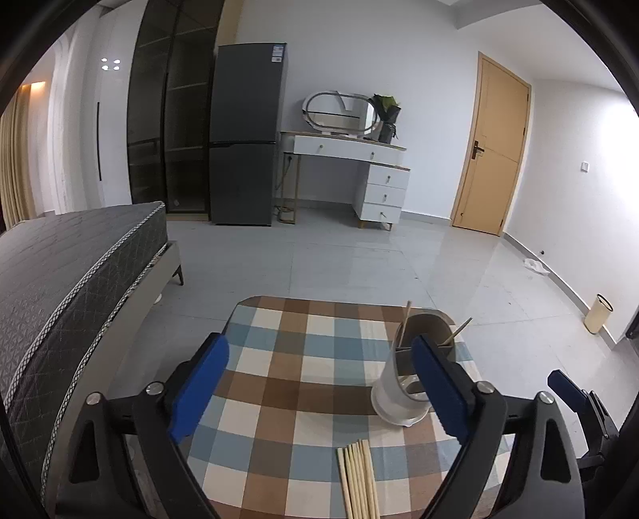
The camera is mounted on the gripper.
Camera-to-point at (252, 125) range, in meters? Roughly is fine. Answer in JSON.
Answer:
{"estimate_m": 1.4}
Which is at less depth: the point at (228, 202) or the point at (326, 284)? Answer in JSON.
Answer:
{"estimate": "point at (326, 284)"}
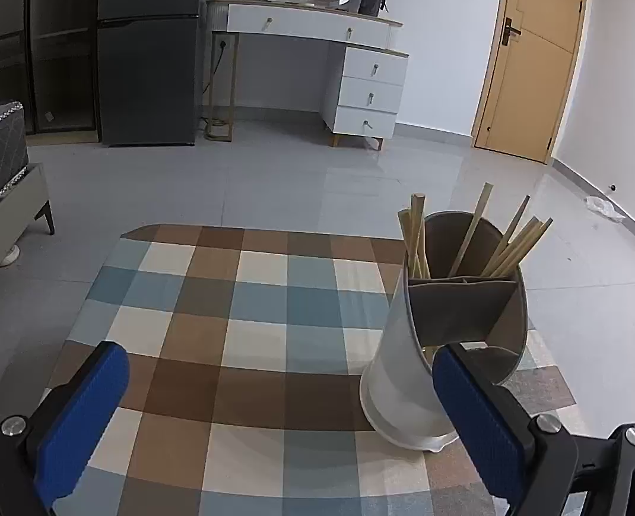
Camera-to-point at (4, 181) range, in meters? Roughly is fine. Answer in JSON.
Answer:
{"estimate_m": 0.7}
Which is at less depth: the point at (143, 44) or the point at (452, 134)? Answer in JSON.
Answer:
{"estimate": "point at (143, 44)"}
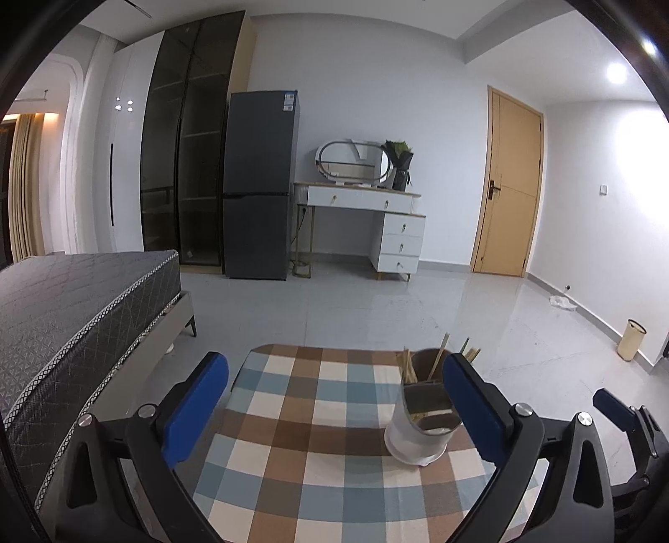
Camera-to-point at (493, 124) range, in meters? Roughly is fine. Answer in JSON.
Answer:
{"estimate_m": 1.9}
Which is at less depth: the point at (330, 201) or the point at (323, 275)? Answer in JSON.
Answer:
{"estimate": "point at (330, 201)"}
